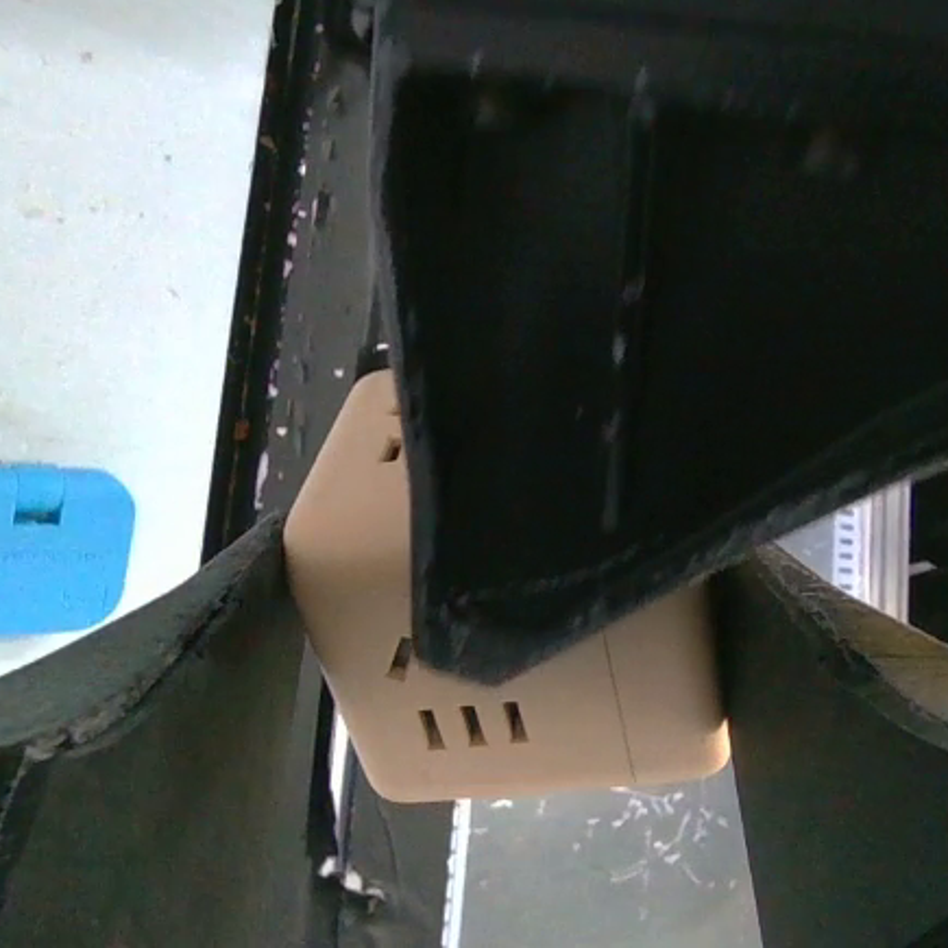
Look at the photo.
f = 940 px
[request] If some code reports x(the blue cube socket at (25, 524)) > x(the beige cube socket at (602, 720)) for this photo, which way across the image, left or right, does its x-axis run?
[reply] Left
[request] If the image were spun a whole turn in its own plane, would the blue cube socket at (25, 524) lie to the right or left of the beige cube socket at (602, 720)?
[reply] Left
